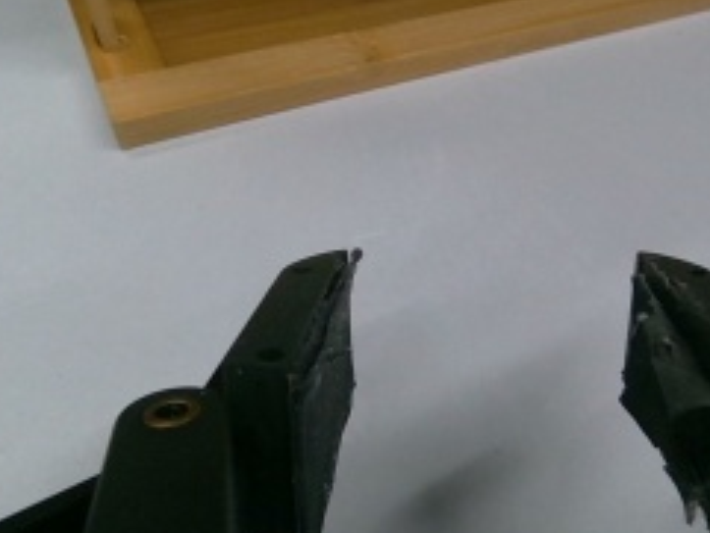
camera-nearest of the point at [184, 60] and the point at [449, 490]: point at [449, 490]
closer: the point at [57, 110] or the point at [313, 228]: point at [313, 228]
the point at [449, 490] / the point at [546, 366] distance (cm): 3.8
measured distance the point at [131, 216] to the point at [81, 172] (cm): 2.3
